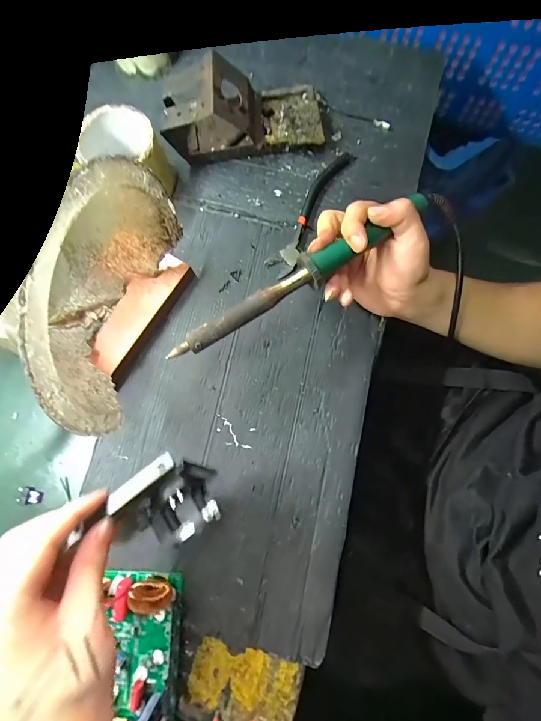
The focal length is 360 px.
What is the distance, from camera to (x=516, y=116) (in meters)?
0.487

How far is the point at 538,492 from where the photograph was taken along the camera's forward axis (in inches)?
11.94

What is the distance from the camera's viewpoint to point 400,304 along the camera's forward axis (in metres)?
0.347

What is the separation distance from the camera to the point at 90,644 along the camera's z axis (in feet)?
0.643

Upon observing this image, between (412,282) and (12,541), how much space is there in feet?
1.159

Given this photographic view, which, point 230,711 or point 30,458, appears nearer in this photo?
point 230,711

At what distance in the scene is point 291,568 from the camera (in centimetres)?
33.4

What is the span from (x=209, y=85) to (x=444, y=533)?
517mm

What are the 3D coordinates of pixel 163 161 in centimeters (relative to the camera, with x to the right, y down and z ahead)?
(-11.8, -22.0, 39.9)

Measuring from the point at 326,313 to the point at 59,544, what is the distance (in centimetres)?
29.4

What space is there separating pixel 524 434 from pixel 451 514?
0.110m

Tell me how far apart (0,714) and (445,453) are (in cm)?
42.0

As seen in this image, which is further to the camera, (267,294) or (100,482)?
(100,482)

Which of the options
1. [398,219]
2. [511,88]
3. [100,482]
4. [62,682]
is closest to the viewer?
[62,682]

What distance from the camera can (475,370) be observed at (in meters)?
0.435

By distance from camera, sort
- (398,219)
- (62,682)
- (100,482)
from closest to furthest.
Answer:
(62,682) → (398,219) → (100,482)

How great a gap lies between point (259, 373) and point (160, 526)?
16.8 centimetres

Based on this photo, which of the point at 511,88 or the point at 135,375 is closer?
the point at 135,375

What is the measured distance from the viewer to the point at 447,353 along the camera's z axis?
44.4cm

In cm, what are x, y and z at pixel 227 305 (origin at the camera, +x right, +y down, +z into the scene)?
(-4.6, -5.9, 38.8)

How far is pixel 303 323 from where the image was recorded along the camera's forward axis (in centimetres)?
38.5

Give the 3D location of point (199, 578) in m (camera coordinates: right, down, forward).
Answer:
(-0.065, 0.201, 0.332)

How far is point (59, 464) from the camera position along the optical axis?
36.6 cm
